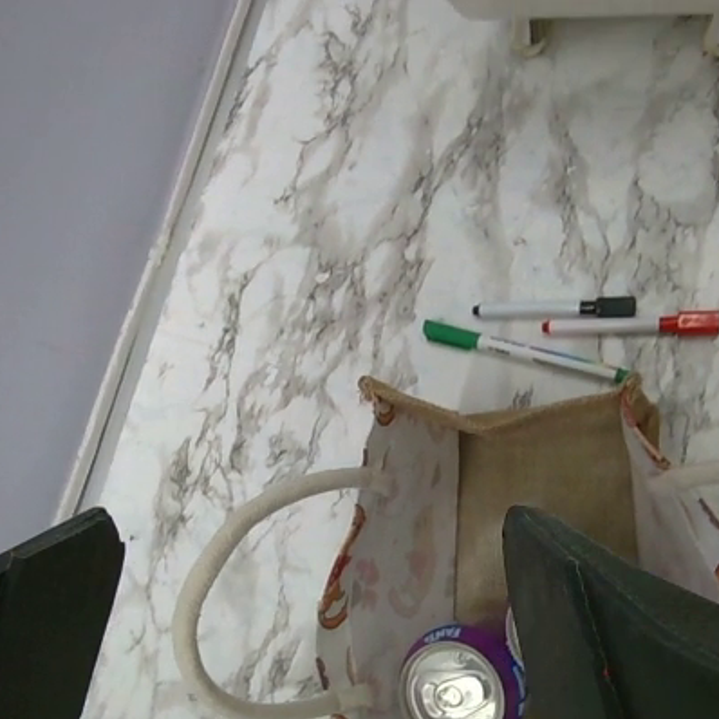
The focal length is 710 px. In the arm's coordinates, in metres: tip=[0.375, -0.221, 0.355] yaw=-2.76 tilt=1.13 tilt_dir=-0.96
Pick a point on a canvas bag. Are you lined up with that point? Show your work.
Canvas bag: pixel (439, 476)
Where the gripper would land if lowered vertically: (563, 562)
Error right in the image: about -0.066 m
Error up in the image: about 0.055 m
Image right, in the arm's axes = (cos(yaw), sin(yaw)) = (cos(-2.76), sin(-2.76)) = (-0.928, -0.372)
Image up, in the arm's axes = (-sin(yaw), cos(yaw)) = (0.372, -0.928)
Move = error right * image right + error up * image up = -0.066 * (-0.928, -0.372) + 0.055 * (0.372, -0.928) = (0.082, -0.026) m
New position = tip + move = (0.375, -0.221) + (0.082, -0.026) = (0.457, -0.247) m
Length of the move = sqrt(0.082^2 + (-0.026)^2) = 0.086 m
Lined up (within 0.02 m)? 0.086 >= 0.02, so no
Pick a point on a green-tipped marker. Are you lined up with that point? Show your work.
Green-tipped marker: pixel (436, 331)
Where the gripper would land if lowered vertically: (563, 562)
Error right in the image: about -0.073 m
Error up in the image: about 0.160 m
Image right, in the arm's axes = (cos(yaw), sin(yaw)) = (cos(-2.76), sin(-2.76)) = (-0.928, -0.372)
Image up, in the arm's axes = (-sin(yaw), cos(yaw)) = (0.372, -0.928)
Move = error right * image right + error up * image up = -0.073 * (-0.928, -0.372) + 0.160 * (0.372, -0.928) = (0.127, -0.121) m
New position = tip + move = (0.375, -0.221) + (0.127, -0.121) = (0.502, -0.342) m
Length of the move = sqrt(0.127^2 + (-0.121)^2) = 0.175 m
Lined up (within 0.02 m)? 0.175 >= 0.02, so no
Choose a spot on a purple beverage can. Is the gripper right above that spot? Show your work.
Purple beverage can: pixel (465, 689)
Where the gripper would land if lowered vertically: (563, 562)
Error right in the image: about -0.034 m
Error up in the image: about -0.064 m
Image right, in the arm's axes = (cos(yaw), sin(yaw)) = (cos(-2.76), sin(-2.76)) = (-0.928, -0.372)
Image up, in the arm's axes = (-sin(yaw), cos(yaw)) = (0.372, -0.928)
Move = error right * image right + error up * image up = -0.034 * (-0.928, -0.372) + (-0.064) * (0.372, -0.928) = (0.008, 0.072) m
New position = tip + move = (0.375, -0.221) + (0.008, 0.072) = (0.383, -0.149) m
Length of the move = sqrt(0.008^2 + 0.072^2) = 0.072 m
Lined up (within 0.02 m)? 0.072 >= 0.02, so no
